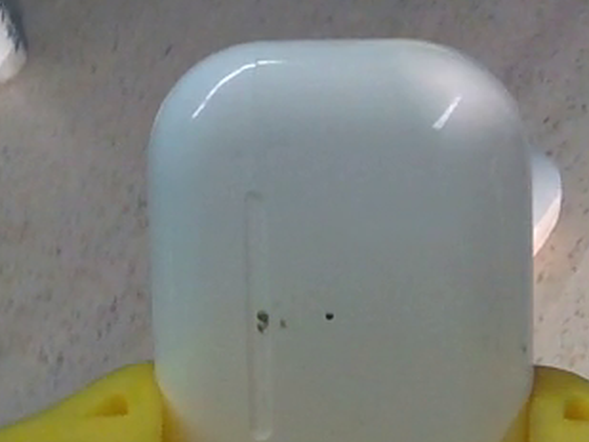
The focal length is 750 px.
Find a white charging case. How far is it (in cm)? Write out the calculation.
Position in the image: (342, 183)
Edges: (153, 296), (530, 296)
Apparent size = 530 - 153 = 377 px
Real size ≈ 4.0 cm
Distance from the camera = focal length · real size / apparent size = 750 · 4.0 / 377 = 8.0 cm
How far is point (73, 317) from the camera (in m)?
0.323
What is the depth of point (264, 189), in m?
0.077
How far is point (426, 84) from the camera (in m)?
0.078
